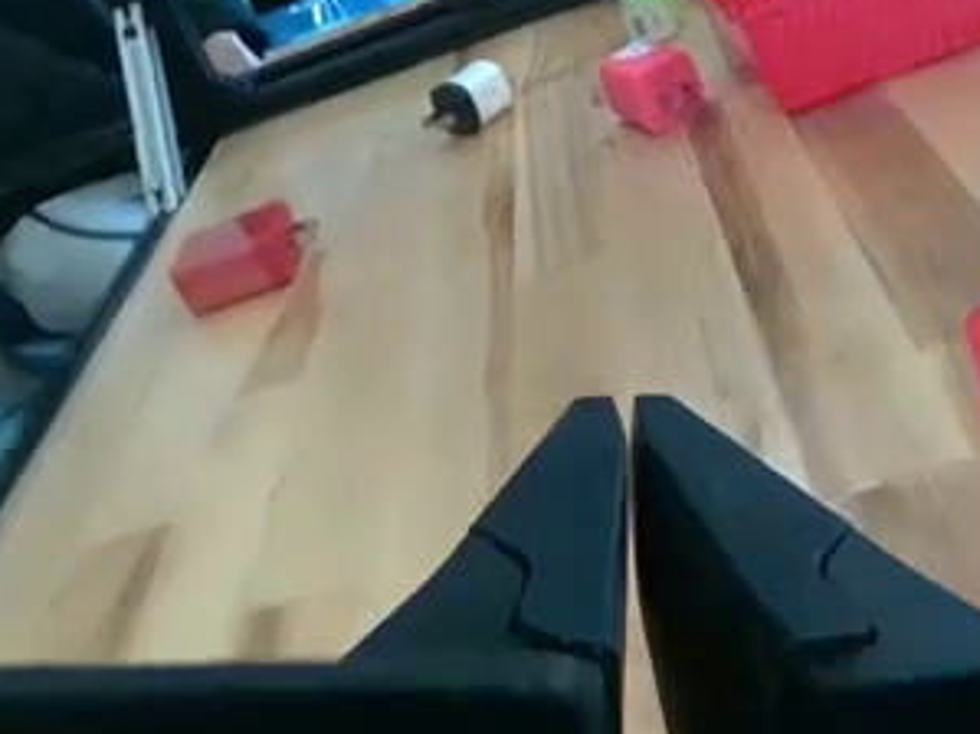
1. If I put my fingers on the right side of the red plug adapter at [240, 257], from the camera's view, are they between the red plug adapter at [240, 257] and the red block at [647, 73]?
yes
2. If the photo is rotated 180 degrees, on which side of the red block at [647, 73] does the red plug adapter at [240, 257] appear, left or right?
right
3. Taking the top-left corner as the origin, which would have the minimum y pixel coordinate, the red block at [647, 73] or the red plug adapter at [240, 257]?
the red block
